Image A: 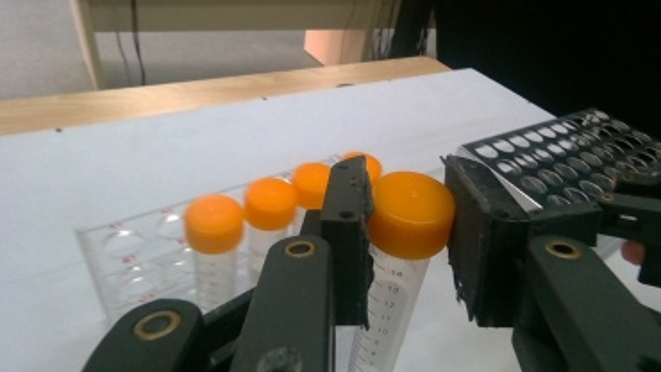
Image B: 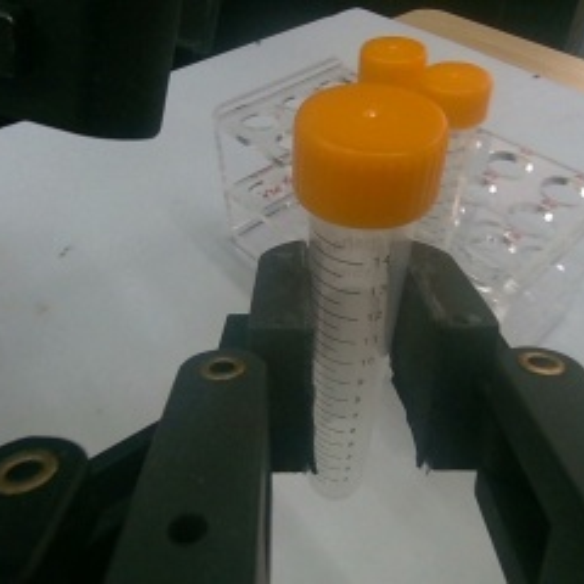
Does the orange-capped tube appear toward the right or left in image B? right
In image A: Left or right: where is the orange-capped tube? left
